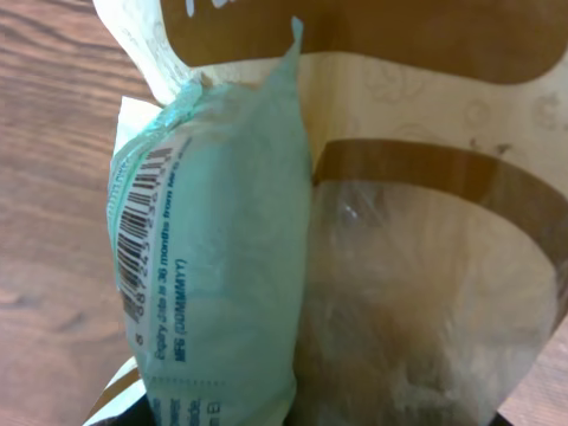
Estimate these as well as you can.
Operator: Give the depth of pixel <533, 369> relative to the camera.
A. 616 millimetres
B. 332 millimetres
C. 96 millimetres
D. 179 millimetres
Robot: D
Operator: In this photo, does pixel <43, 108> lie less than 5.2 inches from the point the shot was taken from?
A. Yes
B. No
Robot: B
